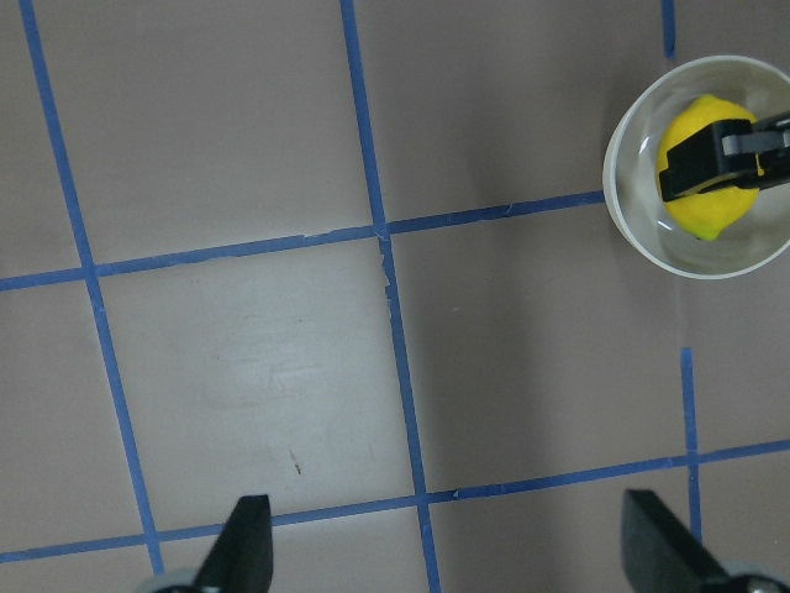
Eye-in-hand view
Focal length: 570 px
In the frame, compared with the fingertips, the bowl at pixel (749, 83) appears higher.
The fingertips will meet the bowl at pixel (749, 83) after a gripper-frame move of 23.2cm right, 18.0cm up and 26.3cm forward.
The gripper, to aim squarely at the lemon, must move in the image up.
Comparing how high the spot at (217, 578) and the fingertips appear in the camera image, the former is lower.
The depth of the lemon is 40.5cm.
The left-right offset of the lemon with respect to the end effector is 20.2cm right.
